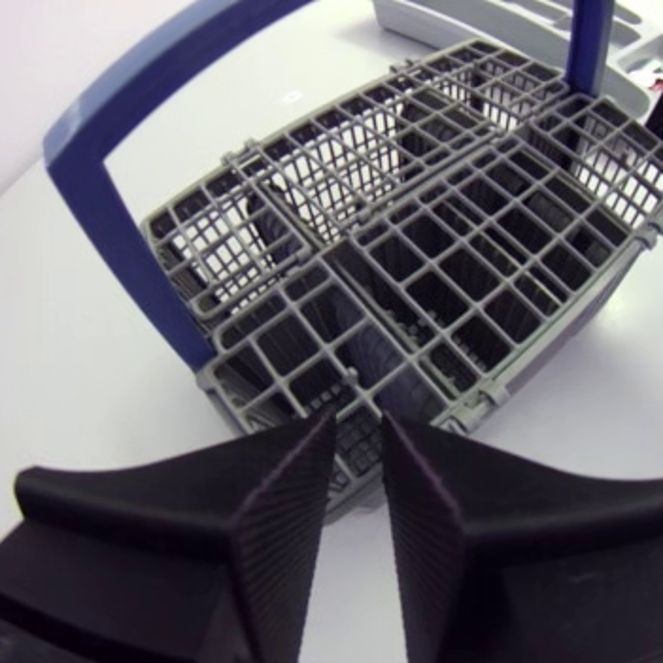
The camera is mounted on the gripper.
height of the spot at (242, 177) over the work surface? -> 0.122 meters
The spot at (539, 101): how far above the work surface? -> 0.123 meters
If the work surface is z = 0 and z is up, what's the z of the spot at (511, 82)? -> 0.122 meters
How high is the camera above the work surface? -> 0.241 meters
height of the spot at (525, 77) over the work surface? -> 0.125 meters
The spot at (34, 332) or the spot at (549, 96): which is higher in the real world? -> the spot at (549, 96)
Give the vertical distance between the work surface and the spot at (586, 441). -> 0.000 meters
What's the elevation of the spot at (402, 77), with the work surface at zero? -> 0.123 meters
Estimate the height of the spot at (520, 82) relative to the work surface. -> 0.122 meters
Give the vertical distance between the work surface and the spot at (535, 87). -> 0.123 meters
